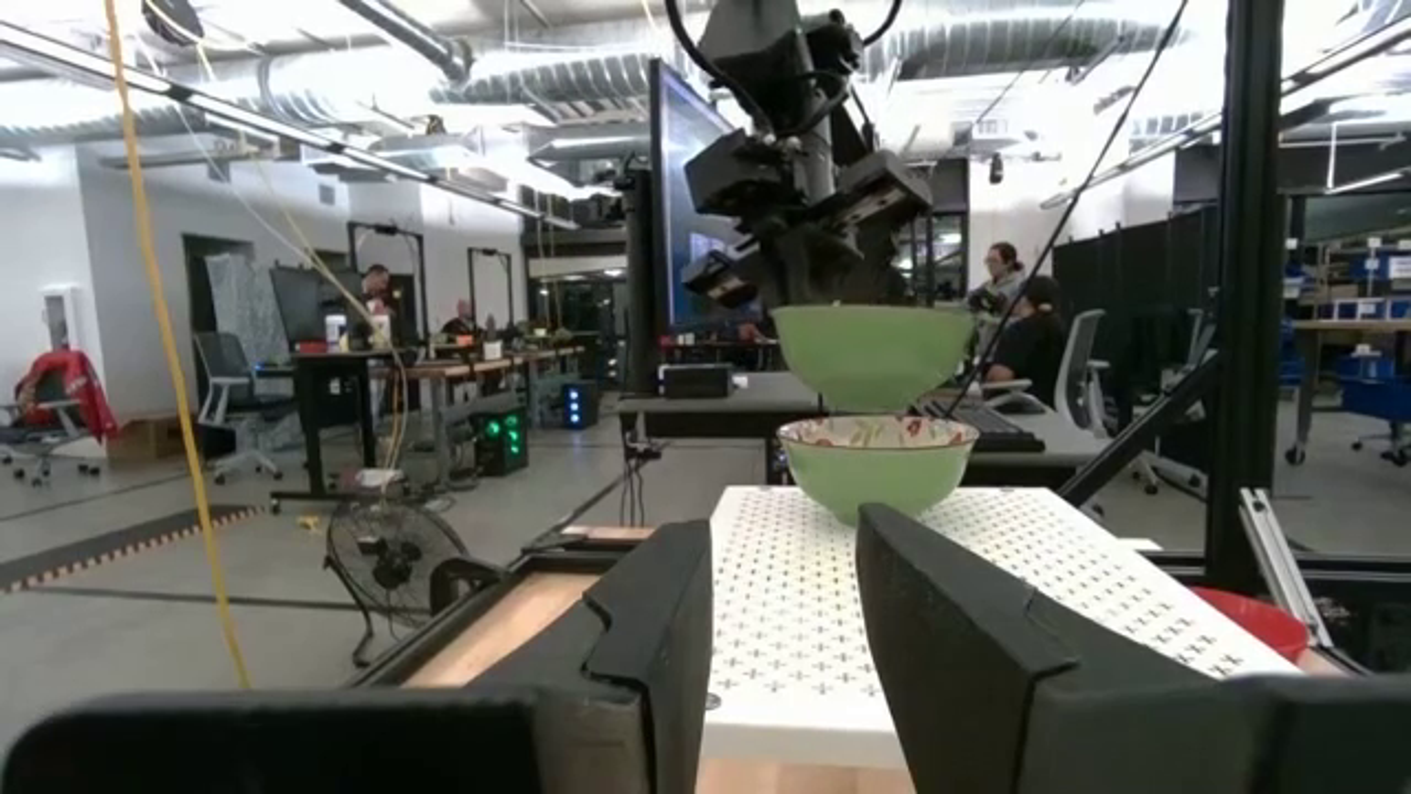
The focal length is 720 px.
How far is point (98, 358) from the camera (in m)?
5.423
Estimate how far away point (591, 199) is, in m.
6.025
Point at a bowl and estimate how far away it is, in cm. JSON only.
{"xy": [889, 462], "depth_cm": 38.5}
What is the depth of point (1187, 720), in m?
0.041
